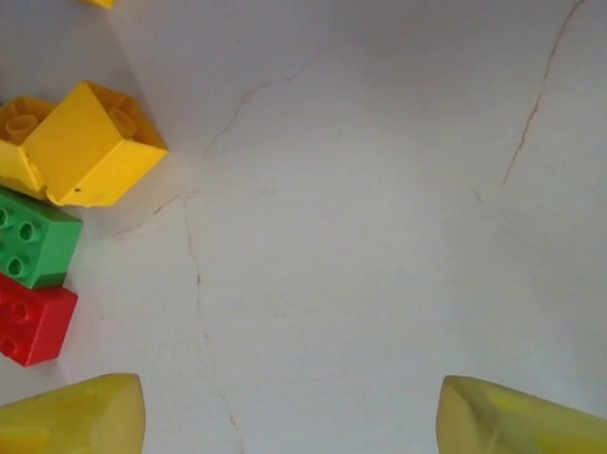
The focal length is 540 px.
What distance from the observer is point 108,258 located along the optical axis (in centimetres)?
23.2

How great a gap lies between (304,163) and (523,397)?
135mm

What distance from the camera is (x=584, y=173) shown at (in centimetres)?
17.6

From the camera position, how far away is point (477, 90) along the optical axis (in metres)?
0.19

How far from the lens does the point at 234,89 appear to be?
0.703 feet

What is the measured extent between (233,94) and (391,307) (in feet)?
0.34

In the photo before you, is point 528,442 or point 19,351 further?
point 19,351

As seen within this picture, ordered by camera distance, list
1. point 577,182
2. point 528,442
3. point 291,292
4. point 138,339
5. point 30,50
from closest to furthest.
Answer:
point 528,442, point 577,182, point 291,292, point 138,339, point 30,50

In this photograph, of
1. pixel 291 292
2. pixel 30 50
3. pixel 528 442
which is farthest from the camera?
pixel 30 50

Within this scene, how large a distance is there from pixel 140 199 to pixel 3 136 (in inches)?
2.75

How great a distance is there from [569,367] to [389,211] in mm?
77

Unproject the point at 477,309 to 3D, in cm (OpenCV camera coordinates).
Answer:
(5.9, 2.8, 18.6)

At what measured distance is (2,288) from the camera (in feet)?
0.74

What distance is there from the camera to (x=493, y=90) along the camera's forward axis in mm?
184

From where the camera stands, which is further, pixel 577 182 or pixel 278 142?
pixel 278 142

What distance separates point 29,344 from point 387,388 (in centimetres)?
14.7

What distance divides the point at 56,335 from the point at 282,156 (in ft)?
0.42

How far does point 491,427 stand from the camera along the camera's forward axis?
0.243 feet

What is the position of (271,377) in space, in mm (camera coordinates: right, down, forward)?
(-12, 58, 208)

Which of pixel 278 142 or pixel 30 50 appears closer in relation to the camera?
pixel 278 142

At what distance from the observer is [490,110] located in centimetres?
18.5

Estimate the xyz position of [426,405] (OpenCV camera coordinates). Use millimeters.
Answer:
(43, 63, 190)

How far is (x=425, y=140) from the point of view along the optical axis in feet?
0.63
